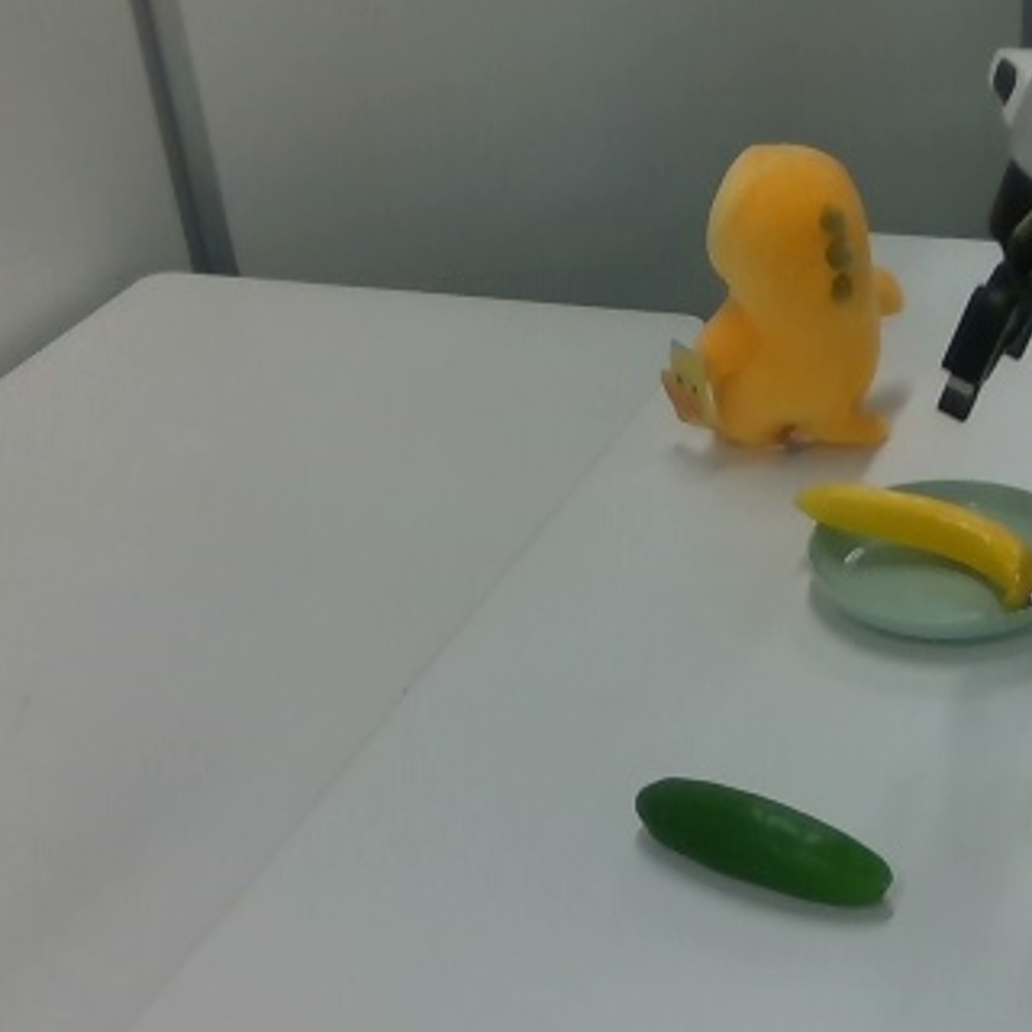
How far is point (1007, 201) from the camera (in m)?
1.200
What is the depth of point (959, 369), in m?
1.233
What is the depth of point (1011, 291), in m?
1.213
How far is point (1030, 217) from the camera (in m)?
1.189
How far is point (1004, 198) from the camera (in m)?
1.203
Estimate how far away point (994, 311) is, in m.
1.203
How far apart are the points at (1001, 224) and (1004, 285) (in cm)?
3.7
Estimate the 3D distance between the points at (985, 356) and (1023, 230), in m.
0.078
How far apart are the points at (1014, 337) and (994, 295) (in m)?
0.046
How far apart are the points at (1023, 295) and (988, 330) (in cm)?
3.6
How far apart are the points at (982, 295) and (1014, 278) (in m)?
0.030
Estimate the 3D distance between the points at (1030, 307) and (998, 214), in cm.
6.3
